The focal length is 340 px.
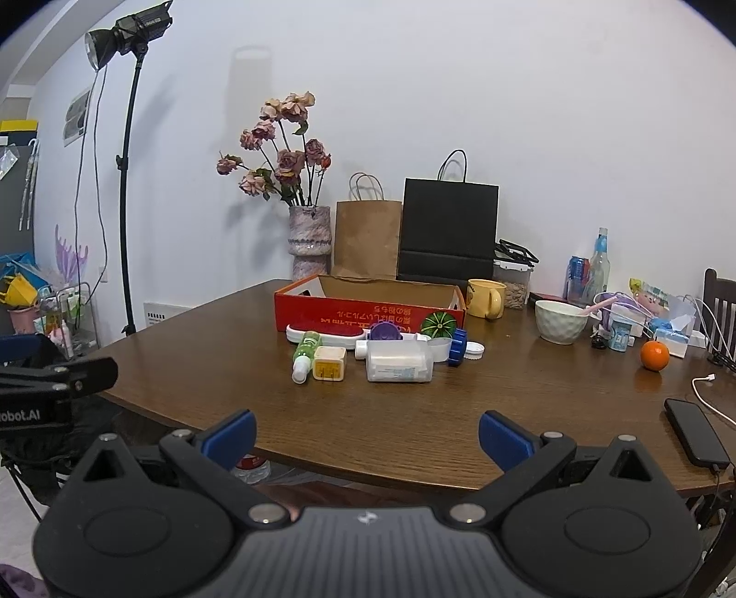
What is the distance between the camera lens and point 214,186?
111.8cm

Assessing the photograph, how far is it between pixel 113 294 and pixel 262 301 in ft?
4.165

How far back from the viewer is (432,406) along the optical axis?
1.298 feet

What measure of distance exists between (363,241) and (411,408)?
0.687 meters

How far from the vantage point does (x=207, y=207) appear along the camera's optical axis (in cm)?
115.2

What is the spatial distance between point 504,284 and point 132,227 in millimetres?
1583

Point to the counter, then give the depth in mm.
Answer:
(414, 414), 377 mm

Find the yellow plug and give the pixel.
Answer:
(329,364)

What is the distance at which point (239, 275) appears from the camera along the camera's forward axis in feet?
3.936

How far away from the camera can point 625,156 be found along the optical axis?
2.395ft

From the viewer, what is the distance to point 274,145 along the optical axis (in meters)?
1.003

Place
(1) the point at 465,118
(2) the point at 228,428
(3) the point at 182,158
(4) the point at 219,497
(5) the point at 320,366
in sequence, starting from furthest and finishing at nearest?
1. (3) the point at 182,158
2. (1) the point at 465,118
3. (5) the point at 320,366
4. (2) the point at 228,428
5. (4) the point at 219,497

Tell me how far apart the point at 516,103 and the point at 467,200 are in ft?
1.267

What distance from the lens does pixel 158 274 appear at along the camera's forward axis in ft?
4.294

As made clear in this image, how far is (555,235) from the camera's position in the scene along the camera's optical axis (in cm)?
88.3

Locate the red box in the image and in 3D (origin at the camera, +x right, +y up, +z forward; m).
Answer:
(368, 306), at (-0.002, 0.042, 0.566)

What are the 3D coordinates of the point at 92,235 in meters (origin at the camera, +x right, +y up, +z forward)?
(-1.537, 0.536, 1.380)

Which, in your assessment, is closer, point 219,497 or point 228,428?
point 219,497

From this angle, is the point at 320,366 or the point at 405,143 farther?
the point at 405,143

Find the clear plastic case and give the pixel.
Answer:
[399,365]

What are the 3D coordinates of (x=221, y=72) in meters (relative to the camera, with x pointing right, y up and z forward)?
(-0.585, 1.023, 0.965)

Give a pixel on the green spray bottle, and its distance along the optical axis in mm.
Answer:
(306, 354), 458 mm
